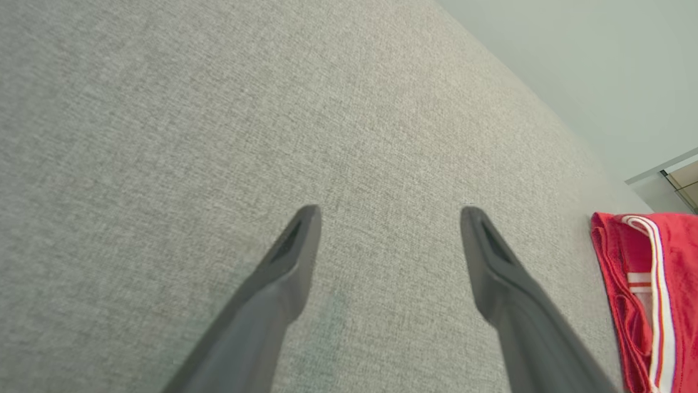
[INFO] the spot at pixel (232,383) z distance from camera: 2.4 inches.
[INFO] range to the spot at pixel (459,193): 7.7 inches.
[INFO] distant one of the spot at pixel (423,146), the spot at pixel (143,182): The spot at pixel (423,146).
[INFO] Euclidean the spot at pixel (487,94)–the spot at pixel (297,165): 8.0 inches.
